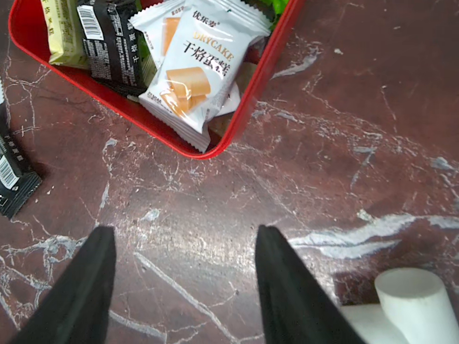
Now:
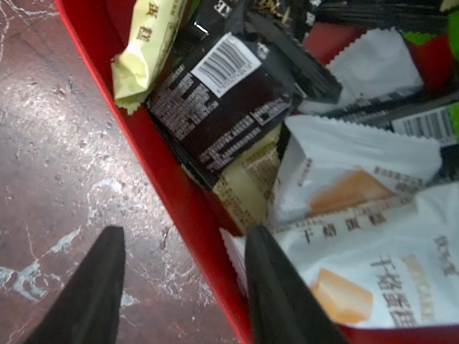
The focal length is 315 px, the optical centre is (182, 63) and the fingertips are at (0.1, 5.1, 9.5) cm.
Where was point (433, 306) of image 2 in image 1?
[227, 50]
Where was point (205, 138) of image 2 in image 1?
[116, 66]
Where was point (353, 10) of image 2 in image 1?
out of view
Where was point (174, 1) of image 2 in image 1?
[57, 12]
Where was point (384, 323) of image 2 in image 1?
[220, 79]
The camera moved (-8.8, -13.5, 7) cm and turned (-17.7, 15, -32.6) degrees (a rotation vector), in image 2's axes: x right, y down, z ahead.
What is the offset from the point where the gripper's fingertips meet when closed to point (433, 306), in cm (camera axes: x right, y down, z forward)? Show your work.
Match in image 1: (227, 50)
Lens distortion: small
Corrected for the turn = (227, 50) rotated by (17.7, -15, 32.6) degrees = (176, -42)
Disparity in y = -42 - 306 = -348 px
Pixels from centre = -42 - 63 = -105 px
Depth = (focal length × move down - pixels from centre × move ahead) / disparity = (315 × (-13.5) - (-105) × 7) / (-348) = (-4252.5 - (-735)) / (-348) = -3517.5 / (-348) = 10.1 cm
Right of the camera ≈ 8.1 cm
Down from the camera ≈ 7.3 cm
Offset = (right, down, depth) - fingertips = (8.1, 7.3, 10.1) - (0.1, 5.1, 9.5) = (8.0, 2.2, 0.6) cm
Is that point where the fingertips would close? no
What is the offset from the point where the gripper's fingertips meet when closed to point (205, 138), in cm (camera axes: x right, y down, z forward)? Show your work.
Match in image 1: (116, 66)
Lens distortion: small
Corrected for the turn = (116, 66) rotated by (17.7, -15, 32.6) degrees = (60, -103)
Disparity in y = -103 - 138 = -241 px
Pixels from centre = -103 - 63 = -166 px
Depth = (focal length × move down - pixels from centre × move ahead) / disparity = (315 × (-13.5) - (-166) × 7) / (-241) = (-4252.5 - (-1162)) / (-241) = -3090.5 / (-241) = 12.8 cm
Right of the camera ≈ 0.9 cm
Down from the camera ≈ 2.8 cm
Offset = (right, down, depth) - fingertips = (0.9, 2.8, 12.8) - (0.1, 5.1, 9.5) = (0.8, -2.3, 3.3) cm
Is that point where the fingertips would close? no
